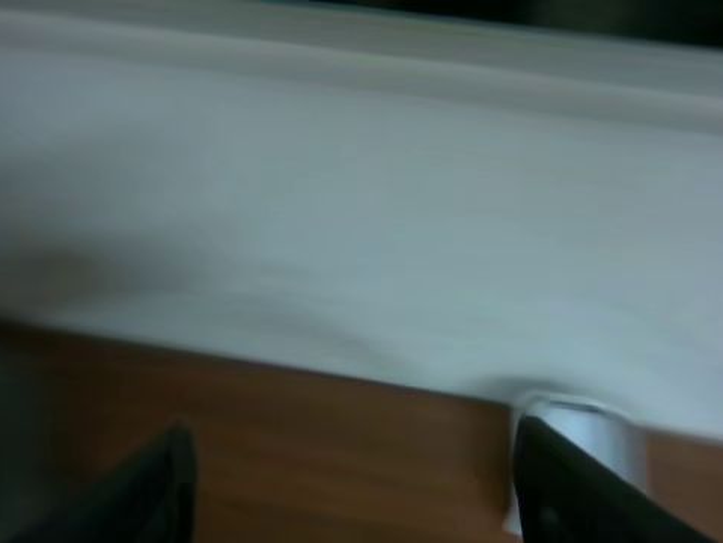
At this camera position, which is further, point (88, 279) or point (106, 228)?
point (88, 279)

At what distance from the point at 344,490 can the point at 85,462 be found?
26.8 cm

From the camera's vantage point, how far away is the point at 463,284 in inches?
17.40

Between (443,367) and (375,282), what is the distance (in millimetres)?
150

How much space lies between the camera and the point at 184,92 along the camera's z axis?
1.120 feet

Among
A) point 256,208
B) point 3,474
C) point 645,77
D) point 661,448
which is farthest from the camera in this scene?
point 661,448

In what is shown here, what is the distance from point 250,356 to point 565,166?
1.318ft

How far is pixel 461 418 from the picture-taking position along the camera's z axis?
1.808ft

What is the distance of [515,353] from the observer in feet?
1.670

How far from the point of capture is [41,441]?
20.01 inches

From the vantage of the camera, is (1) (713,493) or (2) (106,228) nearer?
(2) (106,228)

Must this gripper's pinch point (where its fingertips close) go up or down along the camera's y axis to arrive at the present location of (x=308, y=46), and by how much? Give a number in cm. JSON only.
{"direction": "up", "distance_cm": 18.0}

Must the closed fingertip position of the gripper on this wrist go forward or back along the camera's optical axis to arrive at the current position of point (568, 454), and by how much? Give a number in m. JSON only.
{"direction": "back", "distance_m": 0.019}

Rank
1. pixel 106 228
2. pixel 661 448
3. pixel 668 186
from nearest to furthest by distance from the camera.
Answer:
pixel 668 186 < pixel 106 228 < pixel 661 448

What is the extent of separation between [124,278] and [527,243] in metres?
0.396

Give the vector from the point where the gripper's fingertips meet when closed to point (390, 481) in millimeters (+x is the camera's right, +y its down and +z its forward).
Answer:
(31, 182, 405)

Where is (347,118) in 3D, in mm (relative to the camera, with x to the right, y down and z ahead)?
(-10, -106, 339)

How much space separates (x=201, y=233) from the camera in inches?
17.27

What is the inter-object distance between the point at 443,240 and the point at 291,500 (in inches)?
11.72

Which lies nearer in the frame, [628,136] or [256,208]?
[628,136]

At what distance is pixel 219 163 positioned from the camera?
380 millimetres

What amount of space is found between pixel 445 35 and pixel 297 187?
154mm

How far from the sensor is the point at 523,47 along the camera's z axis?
31.5 cm

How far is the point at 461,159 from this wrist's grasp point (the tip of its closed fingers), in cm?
28.9

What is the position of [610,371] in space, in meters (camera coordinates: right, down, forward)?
(0.262, 0.105, 0.512)

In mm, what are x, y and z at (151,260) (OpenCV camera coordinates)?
(-205, -11, 475)

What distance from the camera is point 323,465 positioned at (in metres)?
0.507
